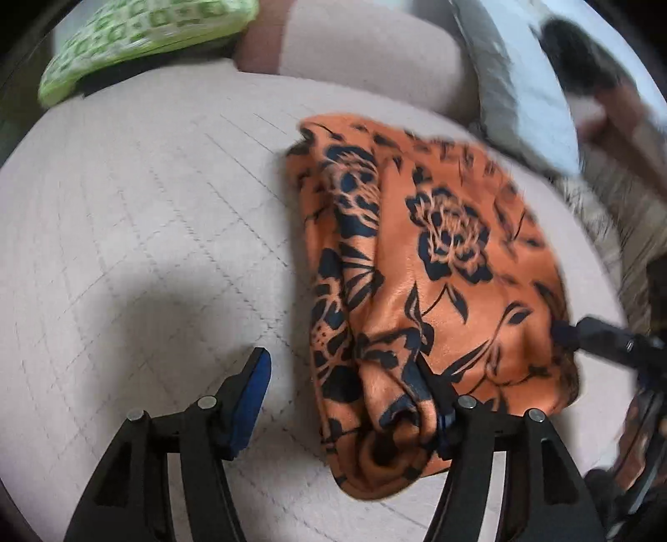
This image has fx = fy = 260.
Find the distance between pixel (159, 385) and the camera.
about 9.5 cm

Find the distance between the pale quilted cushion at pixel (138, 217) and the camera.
about 13.1 cm

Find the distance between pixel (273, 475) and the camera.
about 9.4 cm

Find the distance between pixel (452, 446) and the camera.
about 6.2 cm

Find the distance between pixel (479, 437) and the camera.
about 5.7 cm

